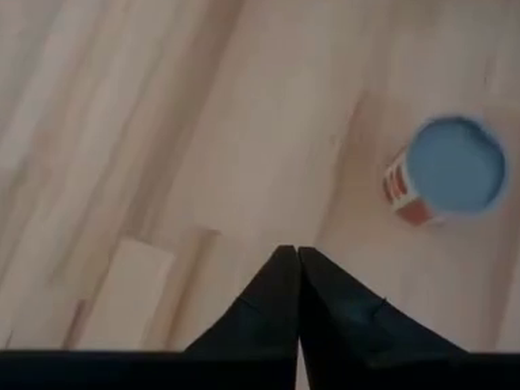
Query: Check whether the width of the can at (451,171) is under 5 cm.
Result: Nope
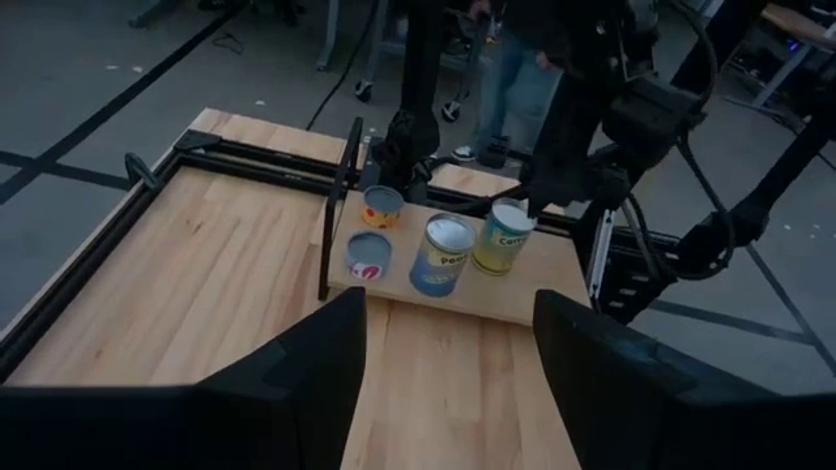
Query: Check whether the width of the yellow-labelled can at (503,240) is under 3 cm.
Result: Nope
